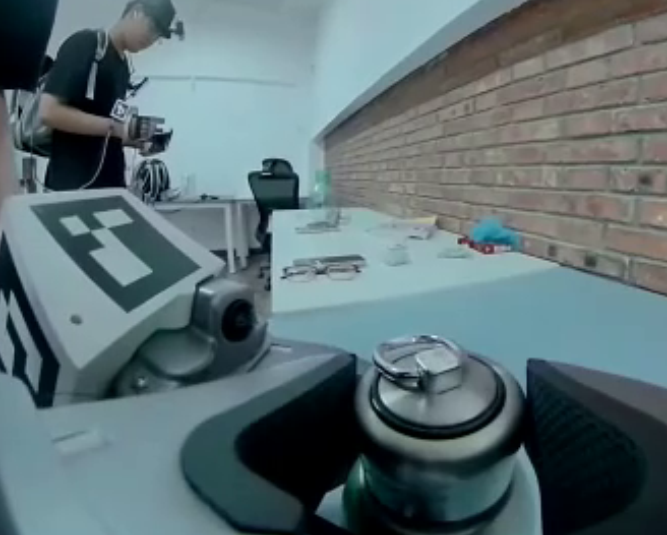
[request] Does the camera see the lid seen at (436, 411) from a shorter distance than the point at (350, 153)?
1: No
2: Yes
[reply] 2: Yes
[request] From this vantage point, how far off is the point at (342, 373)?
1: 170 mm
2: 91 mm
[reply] 2: 91 mm
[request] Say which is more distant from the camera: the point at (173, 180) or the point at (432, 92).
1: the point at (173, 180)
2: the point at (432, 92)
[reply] 1: the point at (173, 180)
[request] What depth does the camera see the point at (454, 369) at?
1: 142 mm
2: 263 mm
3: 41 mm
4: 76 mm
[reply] 4: 76 mm
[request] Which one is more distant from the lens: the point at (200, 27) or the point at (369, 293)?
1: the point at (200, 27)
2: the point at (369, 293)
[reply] 1: the point at (200, 27)
